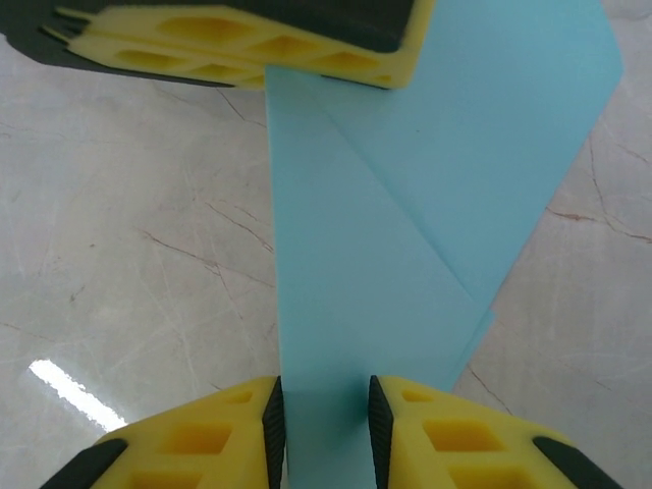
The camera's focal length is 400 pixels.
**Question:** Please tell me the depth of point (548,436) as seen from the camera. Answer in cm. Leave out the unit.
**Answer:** 6.2

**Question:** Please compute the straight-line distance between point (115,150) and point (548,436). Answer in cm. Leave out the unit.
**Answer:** 14.1

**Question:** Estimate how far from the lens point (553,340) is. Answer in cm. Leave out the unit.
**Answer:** 11.8

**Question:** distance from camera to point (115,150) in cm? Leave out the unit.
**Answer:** 13.3

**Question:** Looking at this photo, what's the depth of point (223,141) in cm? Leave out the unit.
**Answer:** 13.3

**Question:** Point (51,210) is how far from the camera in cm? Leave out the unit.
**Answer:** 12.8

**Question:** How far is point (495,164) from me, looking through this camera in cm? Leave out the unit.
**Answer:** 12.3

